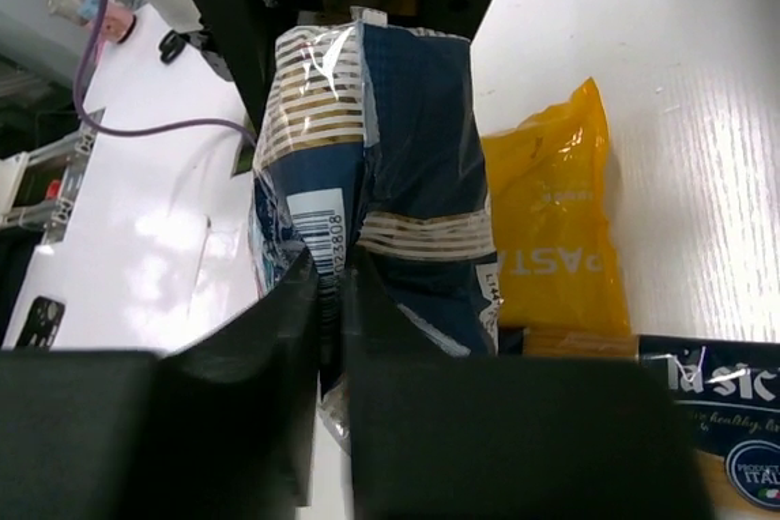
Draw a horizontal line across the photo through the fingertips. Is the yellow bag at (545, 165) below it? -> no
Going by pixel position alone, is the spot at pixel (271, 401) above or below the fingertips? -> below
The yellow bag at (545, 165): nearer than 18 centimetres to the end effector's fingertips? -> no
